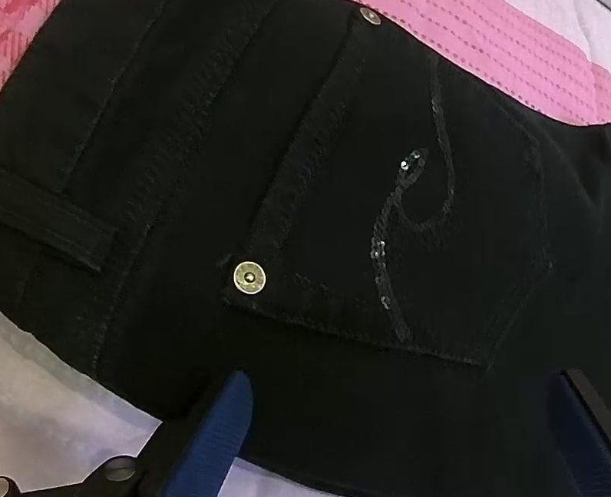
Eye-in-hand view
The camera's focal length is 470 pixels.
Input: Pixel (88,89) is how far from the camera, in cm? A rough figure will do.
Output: 12 centimeters
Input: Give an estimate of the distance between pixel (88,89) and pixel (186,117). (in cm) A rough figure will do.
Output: 3 centimeters
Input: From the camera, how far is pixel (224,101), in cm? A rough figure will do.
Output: 14 centimeters
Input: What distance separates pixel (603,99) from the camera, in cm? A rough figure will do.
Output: 31 centimeters
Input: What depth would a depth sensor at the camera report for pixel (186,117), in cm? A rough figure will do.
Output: 13 centimeters
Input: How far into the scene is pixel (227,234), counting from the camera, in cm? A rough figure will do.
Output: 14 centimeters
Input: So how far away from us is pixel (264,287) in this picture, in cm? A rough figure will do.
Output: 14 centimeters
